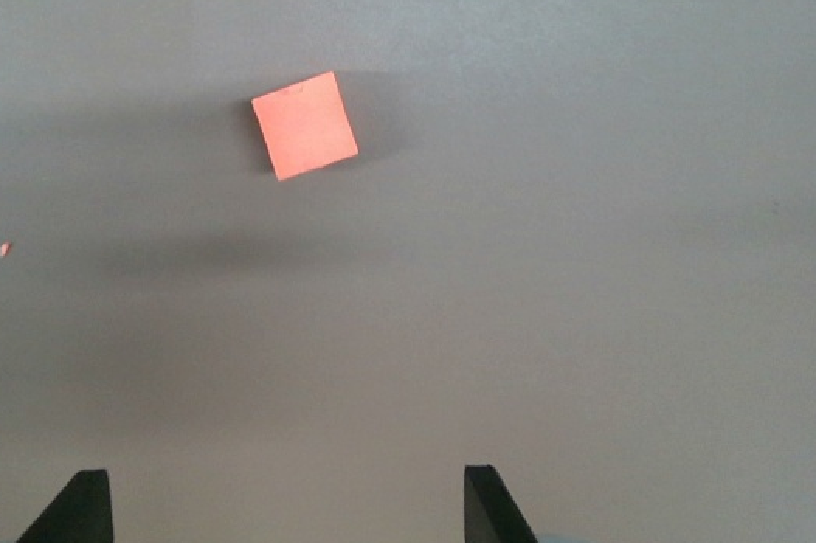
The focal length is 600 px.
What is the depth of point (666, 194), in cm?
48.9
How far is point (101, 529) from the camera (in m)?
0.144
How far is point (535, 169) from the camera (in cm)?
48.5
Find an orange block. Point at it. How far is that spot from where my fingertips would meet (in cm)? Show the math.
Where the fingertips would meet: pixel (288, 477), depth ≈ 16.4 cm
Orange block: pixel (304, 124), depth ≈ 44.0 cm
Forward = object depth - fingertip depth = 44.0 - 16.4 = 27.6 cm
Right of the fingertips ≈ -0.6 cm
Down from the fingertips ≈ -15.8 cm
Straight-line distance = √(forward² + right² + down²) = √(27.6² + (-0.6)² + (-15.8)²) = 31.8 cm
